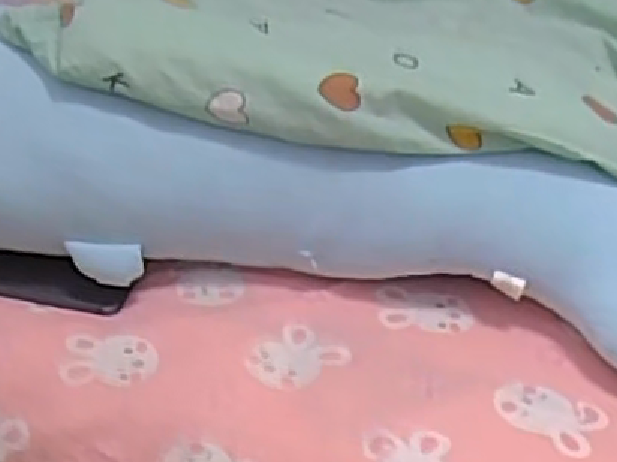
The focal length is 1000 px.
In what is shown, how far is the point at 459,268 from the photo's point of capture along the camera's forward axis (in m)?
0.880

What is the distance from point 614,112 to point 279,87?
0.970 feet

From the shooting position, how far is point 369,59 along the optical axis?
845mm

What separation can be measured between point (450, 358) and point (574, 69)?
0.287 metres

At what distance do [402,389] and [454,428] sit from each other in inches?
2.01

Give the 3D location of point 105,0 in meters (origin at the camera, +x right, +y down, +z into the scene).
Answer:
(-0.175, -0.199, 0.846)

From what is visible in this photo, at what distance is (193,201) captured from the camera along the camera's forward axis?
33.36 inches

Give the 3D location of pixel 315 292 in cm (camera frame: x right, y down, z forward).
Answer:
(0.5, 5.5, 90.3)

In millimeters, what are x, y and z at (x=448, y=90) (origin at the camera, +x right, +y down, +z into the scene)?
(116, -118, 847)

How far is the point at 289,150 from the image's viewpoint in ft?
2.778

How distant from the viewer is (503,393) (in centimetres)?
82.4

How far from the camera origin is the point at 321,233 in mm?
865

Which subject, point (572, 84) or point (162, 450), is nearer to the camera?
point (162, 450)

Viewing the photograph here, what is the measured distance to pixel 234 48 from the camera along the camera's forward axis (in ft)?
2.738

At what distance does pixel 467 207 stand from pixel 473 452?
20.4 centimetres

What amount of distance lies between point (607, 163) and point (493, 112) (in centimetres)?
10.7

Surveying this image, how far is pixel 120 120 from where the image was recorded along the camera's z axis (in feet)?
2.752

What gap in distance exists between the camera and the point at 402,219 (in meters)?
0.859

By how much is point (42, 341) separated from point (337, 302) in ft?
0.858
